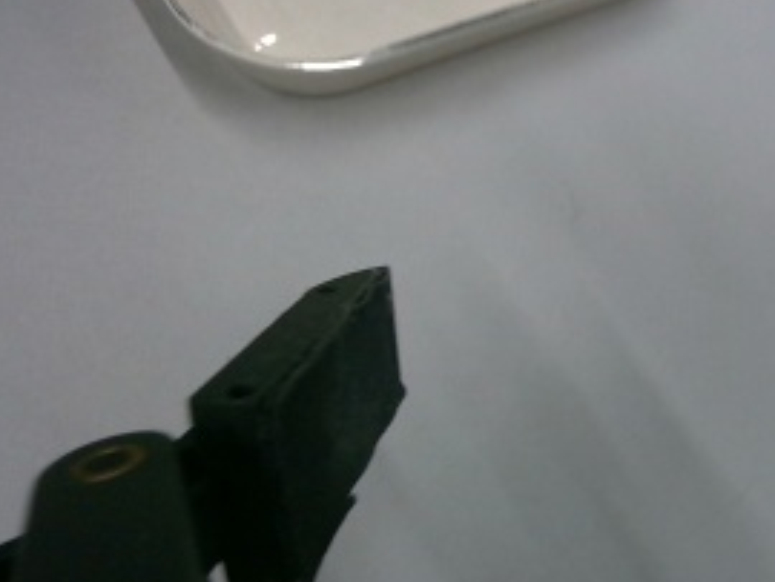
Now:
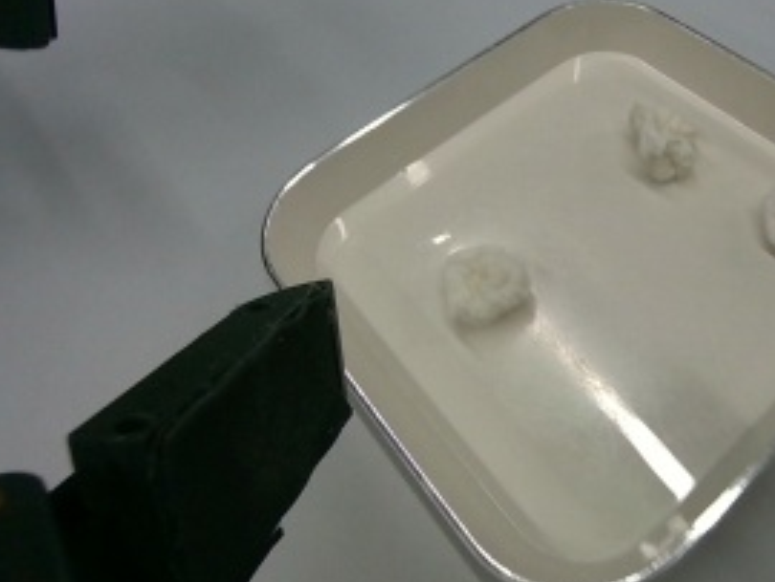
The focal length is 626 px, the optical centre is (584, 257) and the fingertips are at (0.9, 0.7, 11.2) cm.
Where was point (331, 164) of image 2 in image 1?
out of view
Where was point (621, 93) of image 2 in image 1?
out of view
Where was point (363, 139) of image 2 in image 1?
out of view
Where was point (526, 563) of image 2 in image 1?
[211, 31]
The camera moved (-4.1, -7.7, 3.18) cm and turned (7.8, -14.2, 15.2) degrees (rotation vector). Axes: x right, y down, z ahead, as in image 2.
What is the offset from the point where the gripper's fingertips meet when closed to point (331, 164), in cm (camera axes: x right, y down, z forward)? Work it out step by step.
Match in image 1: out of view, so can't triangulate
Depth ~ 19.1 cm
Right of the camera = (x - centre x) * depth / focal length = (331 - 584) * 19.1 / 626 = -7.7 cm
Down from the camera = (y - centre y) * depth / focal length = (164 - 257) * 19.1 / 626 = -2.8 cm
Offset = (right, down, depth) - fingertips = (-7.7, -2.8, 19.1) - (0.9, 0.7, 11.2) = (-8.6, -3.5, 7.9) cm
Between the fingers? no
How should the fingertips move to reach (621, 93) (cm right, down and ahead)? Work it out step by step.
Match in image 1: out of view, so can't triangulate
Depth ~ 21.7 cm
Right of the camera = (x - centre x) * depth / focal length = (621 - 584) * 21.7 / 626 = 1.3 cm
Down from the camera = (y - centre y) * depth / focal length = (93 - 257) * 21.7 / 626 = -5.7 cm
Offset = (right, down, depth) - fingertips = (1.3, -5.7, 21.7) - (0.9, 0.7, 11.2) = (0.4, -6.4, 10.5) cm
Between the fingers? no
